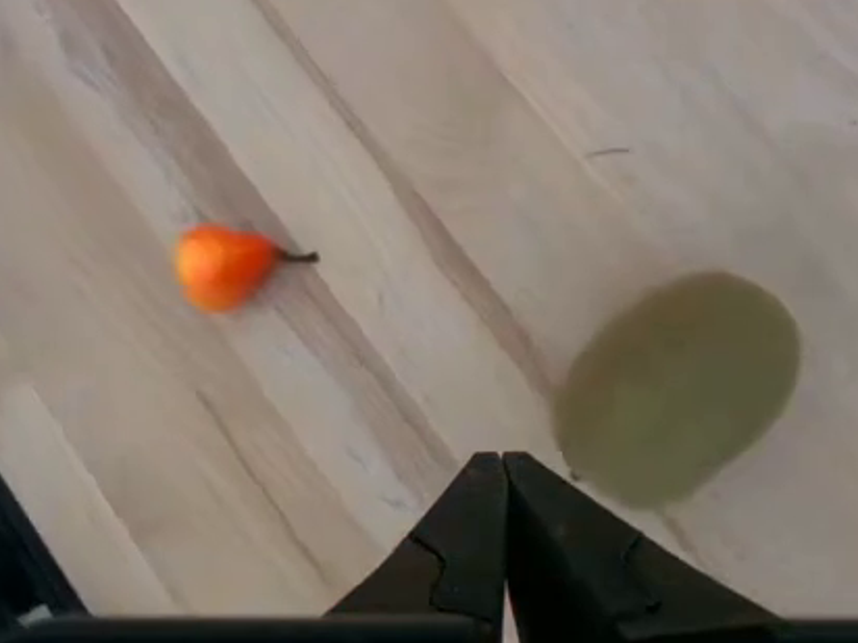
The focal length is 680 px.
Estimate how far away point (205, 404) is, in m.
0.270
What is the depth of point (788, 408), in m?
0.203
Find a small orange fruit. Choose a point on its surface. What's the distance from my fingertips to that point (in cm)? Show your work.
Where the fingertips would meet: at (500, 480), depth ≈ 10.9 cm
Small orange fruit: at (225, 267), depth ≈ 23.3 cm
Ahead = object depth − fingertip depth = 23.3 − 10.9 = 12.4 cm
Right of the fingertips ≈ -8.2 cm
Down from the fingertips ≈ -5.2 cm
Straight-line distance = √(ahead² + right² + down²) = √(12.4² + (-8.2)² + (-5.2)²) = 15.7 cm
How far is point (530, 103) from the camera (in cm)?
22.1
